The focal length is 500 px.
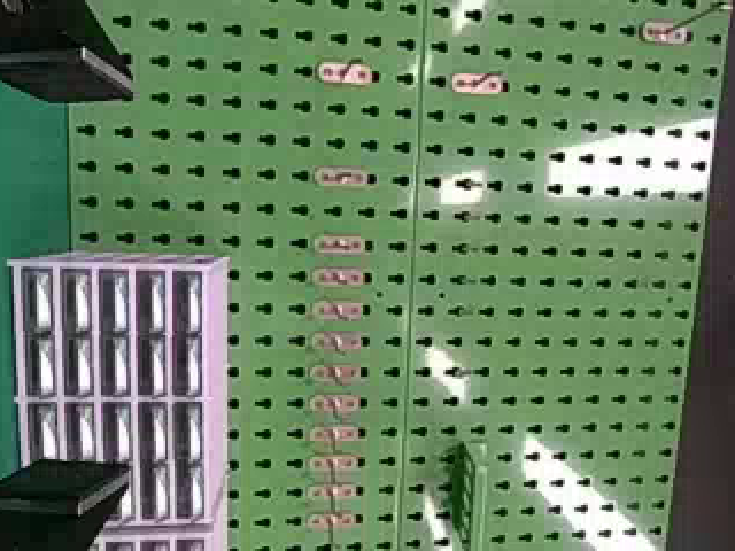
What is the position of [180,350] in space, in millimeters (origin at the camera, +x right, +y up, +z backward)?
(-225, -90, -596)

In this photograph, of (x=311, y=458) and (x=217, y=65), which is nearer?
(x=217, y=65)

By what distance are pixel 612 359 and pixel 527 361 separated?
0.495 feet

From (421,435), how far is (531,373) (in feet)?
0.682

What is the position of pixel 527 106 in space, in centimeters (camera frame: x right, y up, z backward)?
(24.5, 25.9, -76.0)

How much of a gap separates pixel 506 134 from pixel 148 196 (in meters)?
0.539

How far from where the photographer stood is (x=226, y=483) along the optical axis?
2.473 ft

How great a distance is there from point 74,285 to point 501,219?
594 millimetres

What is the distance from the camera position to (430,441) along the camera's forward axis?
80.6cm

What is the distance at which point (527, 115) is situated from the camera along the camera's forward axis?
761mm

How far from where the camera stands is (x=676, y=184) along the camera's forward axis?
2.639ft

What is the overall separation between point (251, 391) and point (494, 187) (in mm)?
498

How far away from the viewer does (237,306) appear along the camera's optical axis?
2.471 ft

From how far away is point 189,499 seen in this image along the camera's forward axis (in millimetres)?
614

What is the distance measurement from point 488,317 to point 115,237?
0.572 meters

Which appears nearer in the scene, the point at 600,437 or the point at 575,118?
the point at 575,118

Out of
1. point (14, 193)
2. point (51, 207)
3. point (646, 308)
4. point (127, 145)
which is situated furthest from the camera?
point (646, 308)

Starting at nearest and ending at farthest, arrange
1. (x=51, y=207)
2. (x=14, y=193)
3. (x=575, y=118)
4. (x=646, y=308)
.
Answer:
(x=14, y=193)
(x=51, y=207)
(x=575, y=118)
(x=646, y=308)

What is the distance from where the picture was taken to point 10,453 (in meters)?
0.570

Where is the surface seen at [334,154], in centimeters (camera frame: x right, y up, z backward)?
(-4.9, 17.8, -73.3)

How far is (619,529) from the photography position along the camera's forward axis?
2.846ft

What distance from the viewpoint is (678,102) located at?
0.803 meters

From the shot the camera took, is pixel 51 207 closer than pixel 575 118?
Yes
